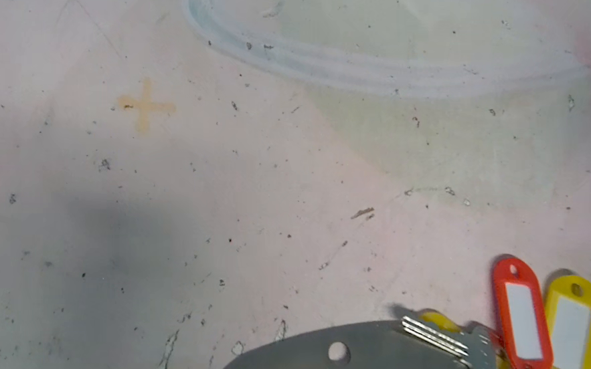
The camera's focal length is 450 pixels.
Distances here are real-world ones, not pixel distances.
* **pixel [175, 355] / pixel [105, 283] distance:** 3.7cm
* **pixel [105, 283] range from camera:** 15.9cm
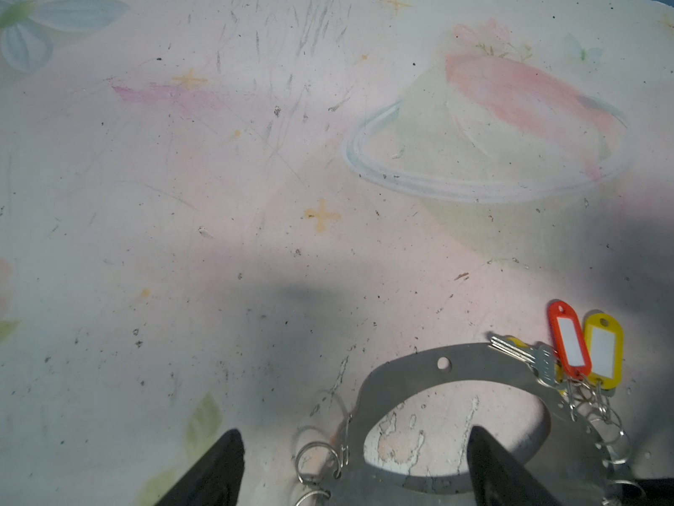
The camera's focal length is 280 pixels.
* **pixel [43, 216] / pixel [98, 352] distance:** 8.5cm
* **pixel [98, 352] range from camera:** 15.5cm
